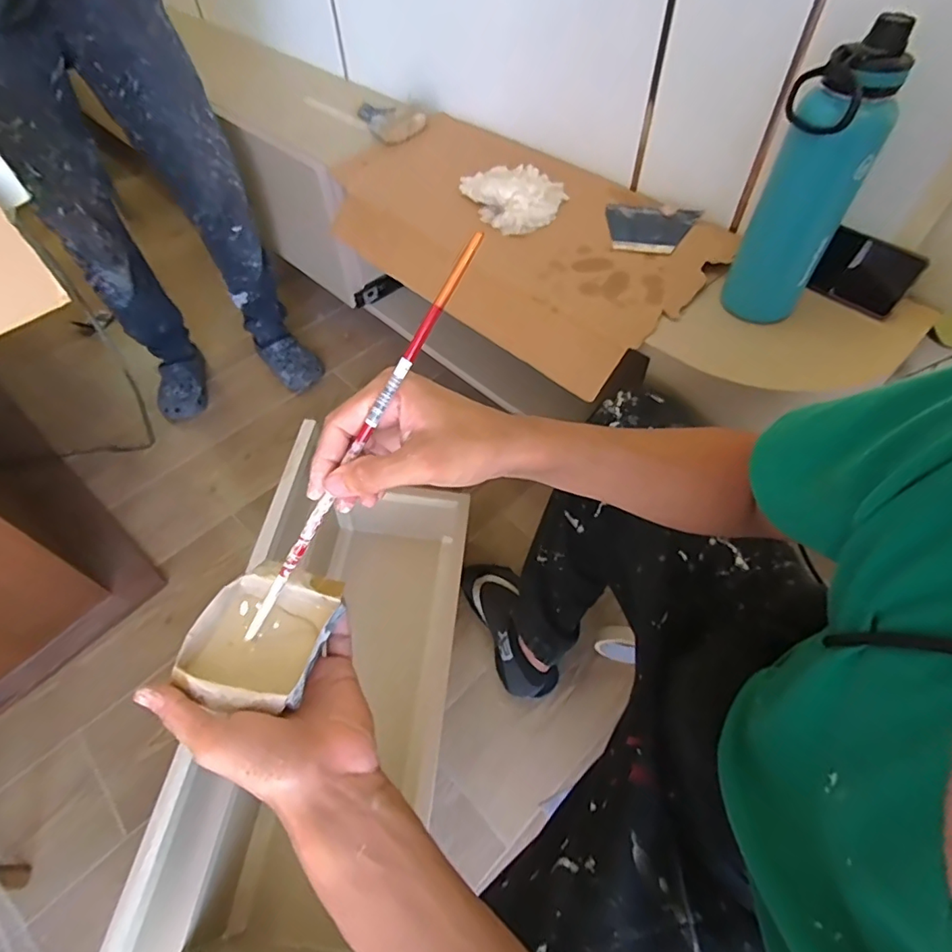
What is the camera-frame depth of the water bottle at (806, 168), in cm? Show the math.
Opposite edges: (893, 11), (738, 319)
Physical size across the line of sight ≈ 36.9 cm
Size in the image = √((893 - 738)² + (319 - 11)²) = 345 px
Focal length ≈ 530 px
Distance = focal length × physical size / size in the image = 530 × 36.9 / 345 = 56.7 cm
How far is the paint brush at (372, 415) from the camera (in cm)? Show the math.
Opposite edges: (482, 231), (247, 642)
Physical size across the line of sight ≈ 28.9 cm
Size in the image = √((482 - 247)² + (642 - 231)²) = 473 px
Distance = focal length × physical size / size in the image = 530 × 28.9 / 473 = 32.4 cm
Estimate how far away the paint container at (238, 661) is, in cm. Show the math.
Opposite edges: (299, 572), (231, 712)
Physical size across the line of sight ≈ 10.7 cm
Size in the image = √((299 - 231)² + (712 - 572)²) = 156 px
Distance = focal length × physical size / size in the image = 530 × 10.7 / 156 = 36.4 cm
